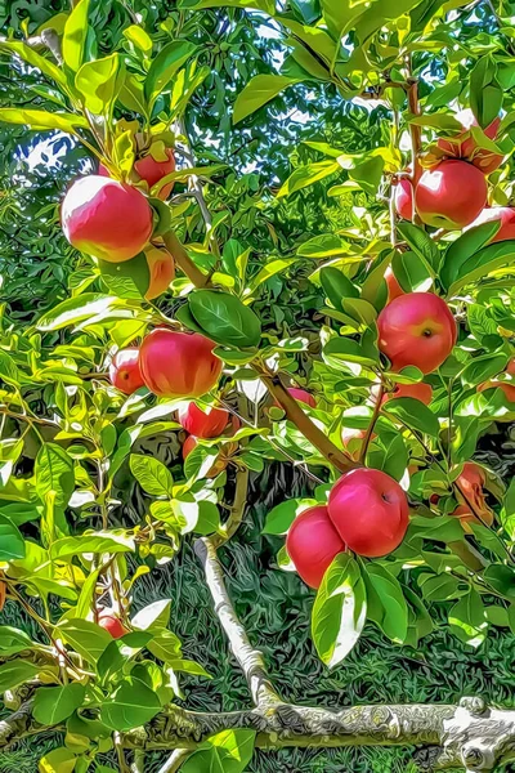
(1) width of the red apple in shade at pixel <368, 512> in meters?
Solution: 0.073
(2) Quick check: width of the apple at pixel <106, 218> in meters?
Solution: 0.072
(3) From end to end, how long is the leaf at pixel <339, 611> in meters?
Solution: 0.088
